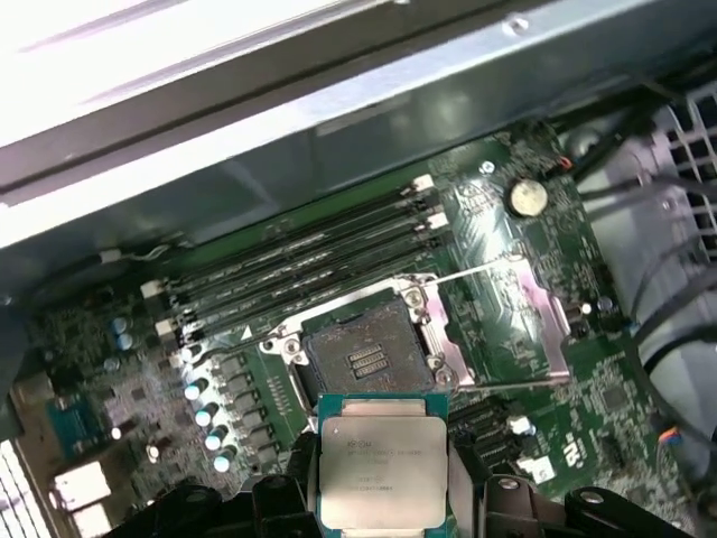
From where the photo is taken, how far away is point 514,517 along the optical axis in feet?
0.318

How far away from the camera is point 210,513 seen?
9.5cm

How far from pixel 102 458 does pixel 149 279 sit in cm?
9.1

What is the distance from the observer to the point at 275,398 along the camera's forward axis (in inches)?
9.53

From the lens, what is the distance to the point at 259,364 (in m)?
0.242

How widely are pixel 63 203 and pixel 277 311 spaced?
0.156 meters

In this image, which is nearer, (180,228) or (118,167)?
(118,167)

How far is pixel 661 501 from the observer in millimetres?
251

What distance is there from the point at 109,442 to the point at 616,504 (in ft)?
0.779

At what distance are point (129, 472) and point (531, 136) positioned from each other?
0.286 metres

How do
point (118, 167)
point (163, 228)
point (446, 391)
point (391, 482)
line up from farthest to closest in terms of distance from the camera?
point (446, 391) > point (163, 228) > point (391, 482) > point (118, 167)

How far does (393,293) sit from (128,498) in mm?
178

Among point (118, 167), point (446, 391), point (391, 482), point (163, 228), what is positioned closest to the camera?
point (118, 167)

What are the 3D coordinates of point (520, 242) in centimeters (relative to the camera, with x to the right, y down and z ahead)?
(9.1, -1.8, 24.6)

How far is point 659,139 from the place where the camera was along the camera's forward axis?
257mm

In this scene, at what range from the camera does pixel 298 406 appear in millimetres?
242

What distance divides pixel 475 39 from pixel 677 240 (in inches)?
9.55

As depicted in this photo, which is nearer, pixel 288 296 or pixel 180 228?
pixel 180 228

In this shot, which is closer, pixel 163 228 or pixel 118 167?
pixel 118 167

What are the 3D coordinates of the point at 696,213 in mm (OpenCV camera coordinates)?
(196, -36, 253)

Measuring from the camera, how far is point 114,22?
0.828 ft

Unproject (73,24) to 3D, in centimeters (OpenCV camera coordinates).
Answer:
(-16.2, -14.3, 25.1)

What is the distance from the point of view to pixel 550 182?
0.247 metres
